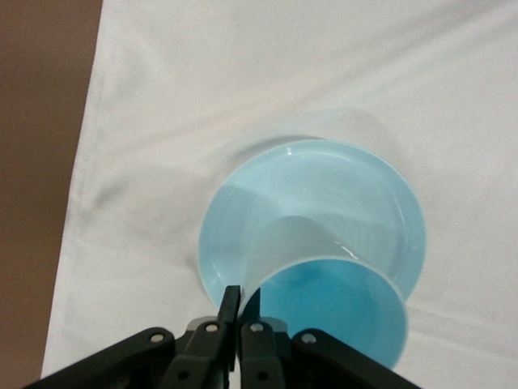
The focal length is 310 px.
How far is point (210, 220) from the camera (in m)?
0.258
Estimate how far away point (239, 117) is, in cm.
24.1
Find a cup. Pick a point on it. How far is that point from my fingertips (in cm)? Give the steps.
Where the fingertips would meet: pixel (241, 316), depth ≈ 16.4 cm
Cup: pixel (316, 224), depth ≈ 25.5 cm
Ahead = object depth - fingertip depth = 25.5 - 16.4 = 9.1 cm
Right of the fingertips ≈ 5.5 cm
Down from the fingertips ≈ -4.0 cm
Total distance = √(ahead² + right² + down²) = √(9.1² + 5.5² + (-4.0)²) = 11.4 cm
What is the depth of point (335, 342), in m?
0.109
